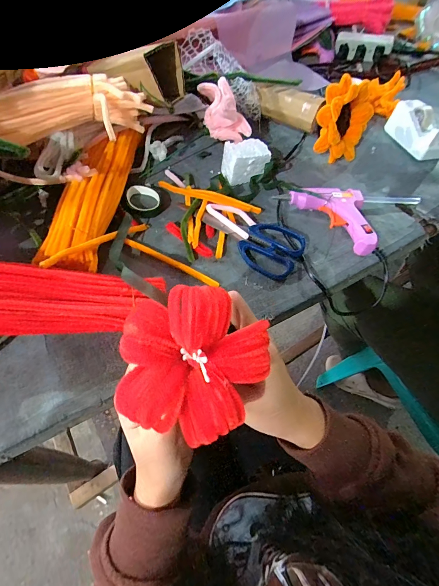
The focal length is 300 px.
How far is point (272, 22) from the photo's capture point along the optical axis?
1.819ft

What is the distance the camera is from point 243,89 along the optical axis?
0.45m

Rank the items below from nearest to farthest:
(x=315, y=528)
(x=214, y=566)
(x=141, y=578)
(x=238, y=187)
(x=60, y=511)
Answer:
(x=141, y=578) → (x=214, y=566) → (x=315, y=528) → (x=238, y=187) → (x=60, y=511)

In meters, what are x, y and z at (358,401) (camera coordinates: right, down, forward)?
(0.464, 0.364, 1.011)

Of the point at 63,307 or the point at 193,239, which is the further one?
the point at 193,239

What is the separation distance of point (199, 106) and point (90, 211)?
0.23 metres

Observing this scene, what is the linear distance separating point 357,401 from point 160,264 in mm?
928

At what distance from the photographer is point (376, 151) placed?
48.6 cm

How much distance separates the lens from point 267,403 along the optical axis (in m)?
0.23

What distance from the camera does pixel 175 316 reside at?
0.19 meters

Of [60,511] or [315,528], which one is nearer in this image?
[315,528]

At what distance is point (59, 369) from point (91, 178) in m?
0.23

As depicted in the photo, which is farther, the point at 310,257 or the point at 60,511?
the point at 60,511

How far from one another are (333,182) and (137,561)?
1.608 feet

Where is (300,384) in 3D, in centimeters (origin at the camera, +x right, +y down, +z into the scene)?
(28.1, 31.9, 105.2)

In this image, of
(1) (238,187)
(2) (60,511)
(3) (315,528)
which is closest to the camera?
(3) (315,528)

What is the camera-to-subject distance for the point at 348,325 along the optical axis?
0.73m

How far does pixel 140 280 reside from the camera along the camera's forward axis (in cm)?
29.7

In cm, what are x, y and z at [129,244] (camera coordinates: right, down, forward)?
(-11.3, -6.0, 37.8)

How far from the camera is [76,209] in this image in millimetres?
350

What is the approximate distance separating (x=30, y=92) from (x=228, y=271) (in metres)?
0.29

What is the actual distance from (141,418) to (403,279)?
0.69m

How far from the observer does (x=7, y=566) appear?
77.1 centimetres
